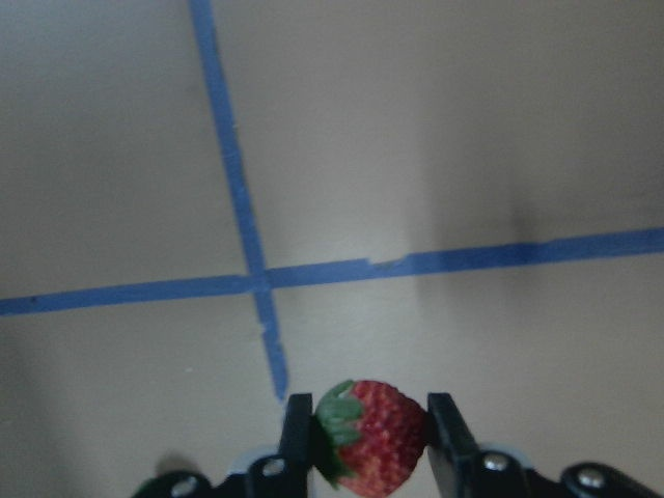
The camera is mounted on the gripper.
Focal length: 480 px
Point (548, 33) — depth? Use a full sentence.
In this image, the depth of point (548, 33) is roughly 175 millimeters.

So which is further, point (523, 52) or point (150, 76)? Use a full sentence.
Of the two, point (523, 52) and point (150, 76), the farther is point (150, 76).

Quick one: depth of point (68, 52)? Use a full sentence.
As far as I can tell, point (68, 52) is 225 millimeters from the camera.

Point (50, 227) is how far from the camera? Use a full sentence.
Measured from the camera, point (50, 227) is 250 millimeters away.

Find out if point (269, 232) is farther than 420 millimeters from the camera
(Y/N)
N

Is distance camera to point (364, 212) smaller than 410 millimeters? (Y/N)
Y

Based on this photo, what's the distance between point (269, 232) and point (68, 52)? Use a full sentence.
A string stretched from point (269, 232) to point (68, 52) would measure 127 millimeters.

